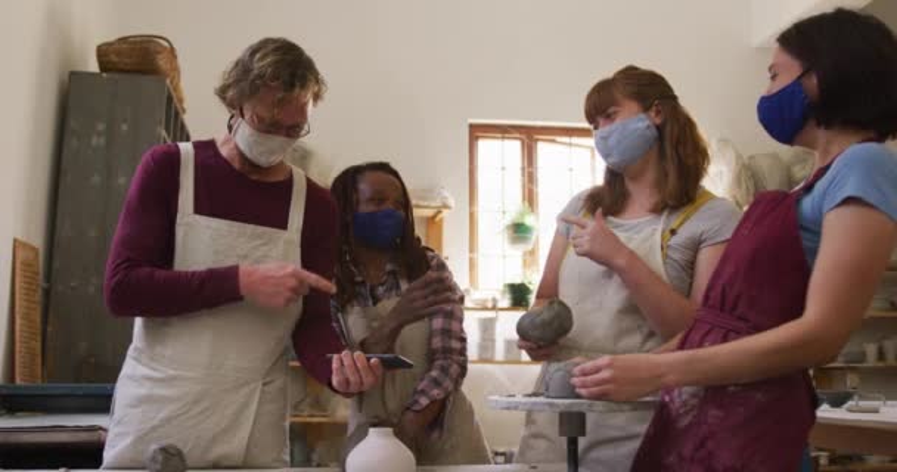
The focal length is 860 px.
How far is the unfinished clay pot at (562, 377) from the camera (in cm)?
139.8
